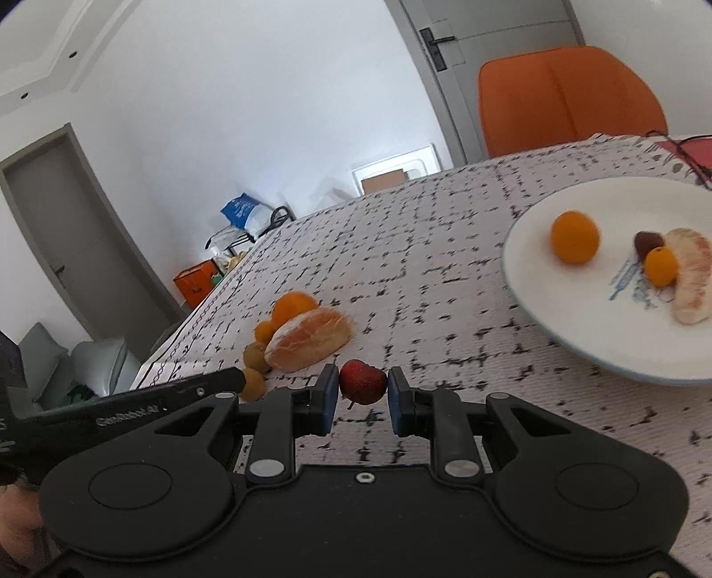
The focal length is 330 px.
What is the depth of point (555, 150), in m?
0.393
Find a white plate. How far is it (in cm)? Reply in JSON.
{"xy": [601, 310], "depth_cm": 16.5}
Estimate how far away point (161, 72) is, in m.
1.485
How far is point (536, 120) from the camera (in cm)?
57.0
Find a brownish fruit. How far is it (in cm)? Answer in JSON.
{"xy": [253, 356], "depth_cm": 25.6}
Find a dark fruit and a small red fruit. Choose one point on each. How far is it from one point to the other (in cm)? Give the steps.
Dark fruit: at (646, 241), depth ≈ 16.0 cm
Small red fruit: at (362, 384), depth ≈ 12.5 cm
Difference across the image ≈ 20.1 cm
Depth difference = 16.0 − 12.5 = 3.5 cm
Straight-line distance = √(difference across the image² + depth difference²) = √(20.1² + 3.5²) = 20.4 cm
